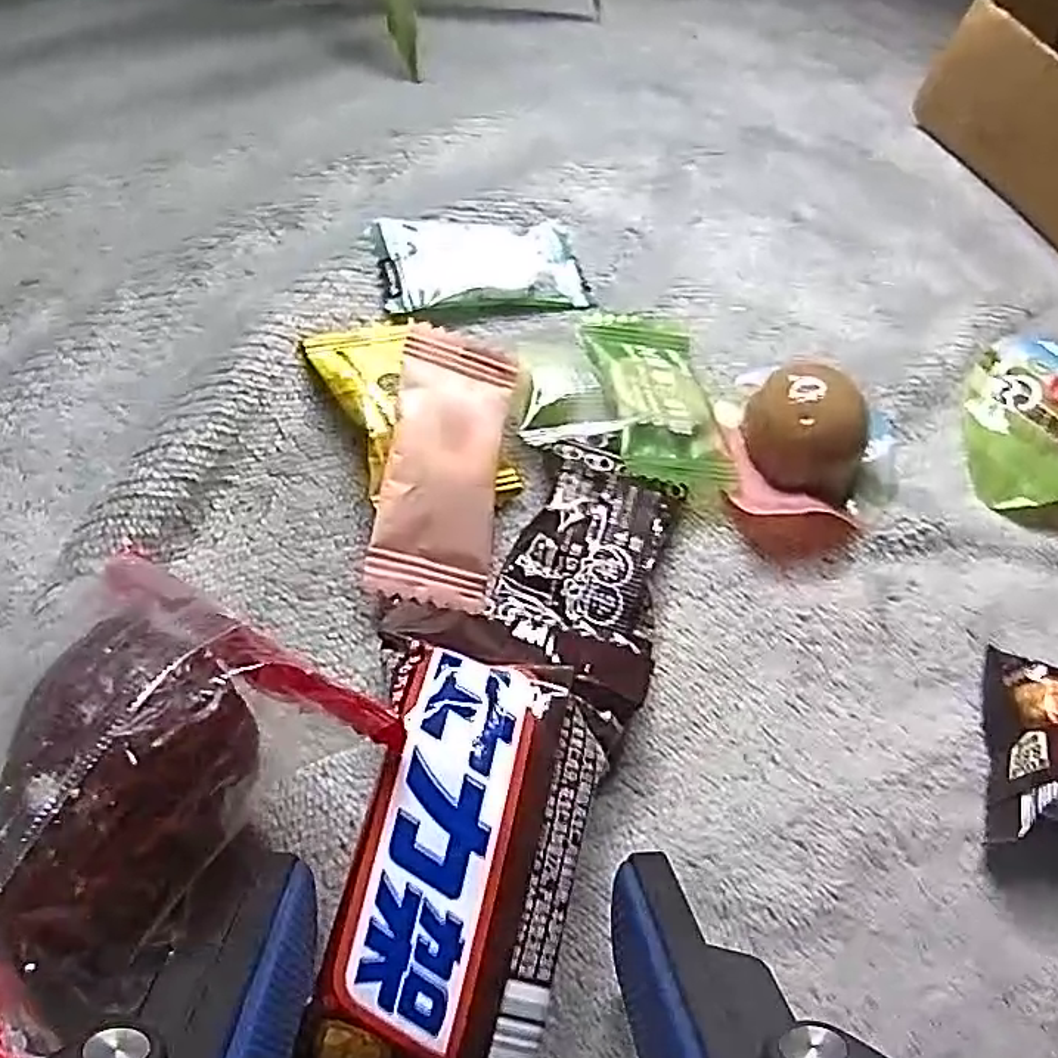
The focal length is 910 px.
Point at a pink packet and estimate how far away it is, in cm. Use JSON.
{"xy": [436, 511], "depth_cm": 14.7}
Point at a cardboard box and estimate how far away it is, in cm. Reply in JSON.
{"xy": [1051, 98], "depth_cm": 20.1}
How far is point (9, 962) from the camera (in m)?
0.098
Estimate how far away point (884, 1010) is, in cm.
12.9
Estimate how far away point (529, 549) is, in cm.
15.0
